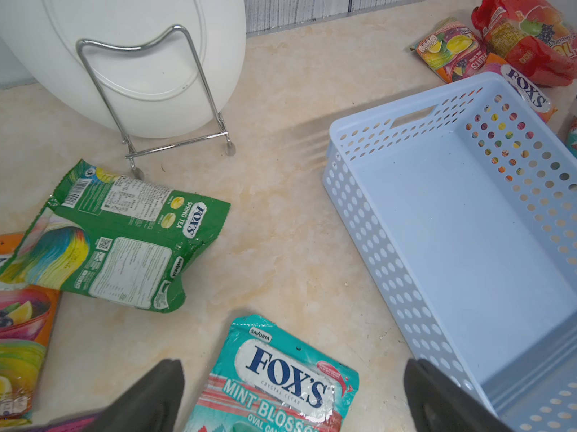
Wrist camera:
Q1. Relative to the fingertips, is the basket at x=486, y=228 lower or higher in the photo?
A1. higher

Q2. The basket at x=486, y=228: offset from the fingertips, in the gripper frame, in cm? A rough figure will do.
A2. right: 26; down: 5; forward: 22

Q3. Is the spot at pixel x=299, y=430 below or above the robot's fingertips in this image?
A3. below

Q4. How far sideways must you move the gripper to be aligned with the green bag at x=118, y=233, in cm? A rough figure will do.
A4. left: 17

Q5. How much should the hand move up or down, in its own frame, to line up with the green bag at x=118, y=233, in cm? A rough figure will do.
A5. down: 3

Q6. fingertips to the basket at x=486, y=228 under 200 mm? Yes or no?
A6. no

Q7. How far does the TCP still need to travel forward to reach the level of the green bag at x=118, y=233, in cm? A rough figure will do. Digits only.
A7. 16

